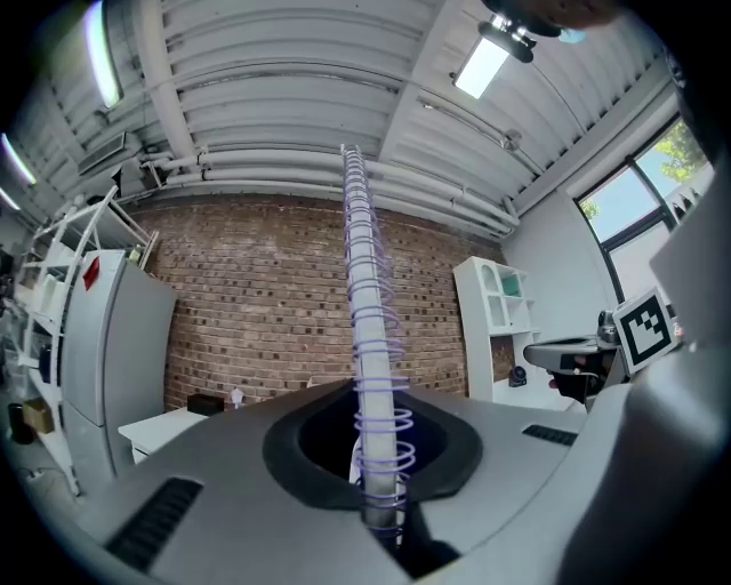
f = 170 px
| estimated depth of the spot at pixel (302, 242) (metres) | 1.3 |
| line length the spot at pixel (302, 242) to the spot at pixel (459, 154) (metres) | 1.8 |
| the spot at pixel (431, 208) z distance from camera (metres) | 1.6 |
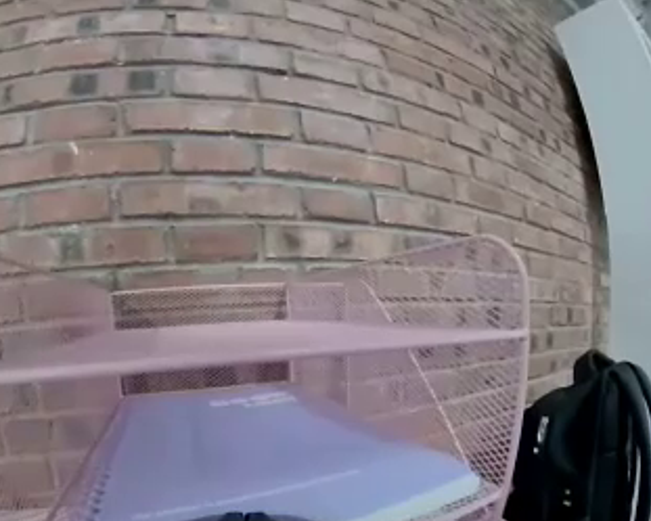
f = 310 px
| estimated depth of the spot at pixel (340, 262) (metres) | 0.5 |
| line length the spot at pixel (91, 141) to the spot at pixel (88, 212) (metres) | 0.1 |
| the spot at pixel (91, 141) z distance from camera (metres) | 0.3 |
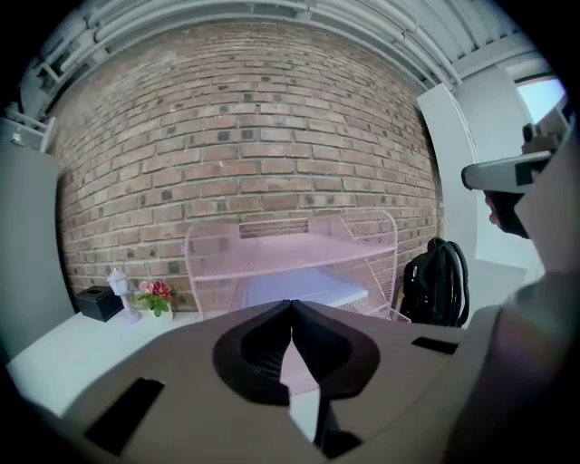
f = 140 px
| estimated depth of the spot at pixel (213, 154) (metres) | 0.4 |
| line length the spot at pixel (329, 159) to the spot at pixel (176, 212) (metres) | 0.6 |
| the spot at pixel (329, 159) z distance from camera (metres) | 0.5 |
